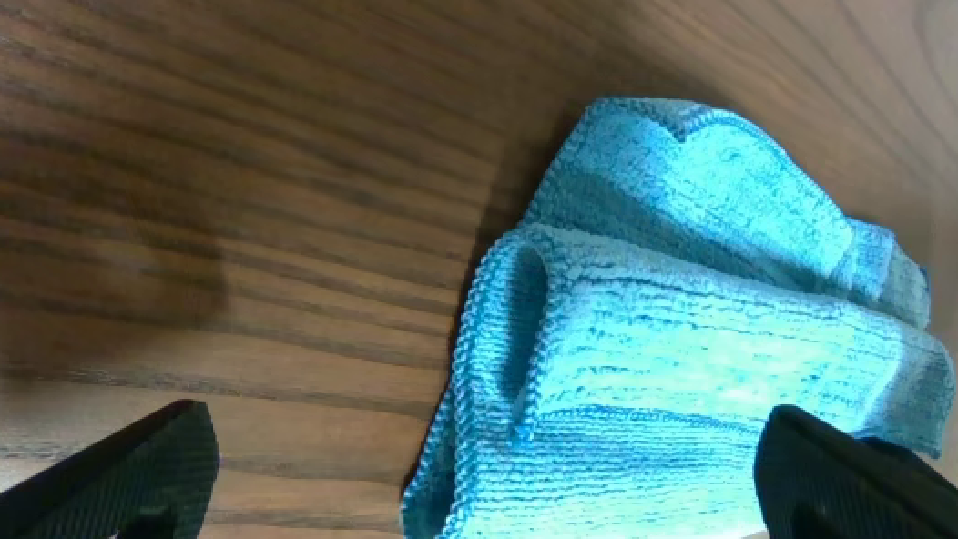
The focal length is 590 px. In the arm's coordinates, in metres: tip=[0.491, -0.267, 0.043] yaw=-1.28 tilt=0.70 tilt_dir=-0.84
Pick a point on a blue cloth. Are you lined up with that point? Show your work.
Blue cloth: pixel (687, 301)
Spot straight below the gripper: (345, 340)
Gap right in the picture ≈ 0.083 m
Gap up in the picture ≈ 0.002 m
Picture right, in the arm's axes = (cos(yaw), sin(yaw)) = (cos(-1.28), sin(-1.28)) = (0.287, -0.958)
Picture up, in the arm's axes = (-sin(yaw), cos(yaw)) = (0.958, 0.287)
Move = gap right × picture right + gap up × picture up = 0.083 × (0.287, -0.958) + 0.002 × (0.958, 0.287) = (0.026, -0.079) m
New position = tip + move = (0.491, -0.267) + (0.026, -0.079) = (0.517, -0.346) m
Length of the move = √(0.026² + (-0.079)²) = 0.083 m
Lined up (within 0.02 m)? 0.083 ≥ 0.02, so no
